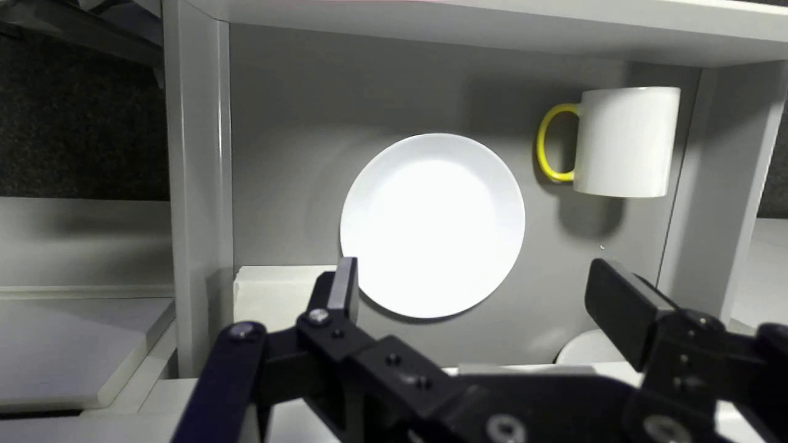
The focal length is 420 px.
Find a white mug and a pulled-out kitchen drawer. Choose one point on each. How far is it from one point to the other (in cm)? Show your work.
White mug: pixel (625, 145), depth: about 37.9 cm
Pulled-out kitchen drawer: pixel (199, 154), depth: about 34.6 cm
Offset across the image: about 36.9 cm
Depth offset = 37.9 - 34.6 = 3.3 cm
Total distance = sqrt(offset across the image^2 + depth offset^2) = sqrt(36.9^2 + 3.3^2) = 37.0 cm
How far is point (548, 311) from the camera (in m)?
0.485
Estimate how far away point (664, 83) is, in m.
0.444
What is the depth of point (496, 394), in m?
0.079
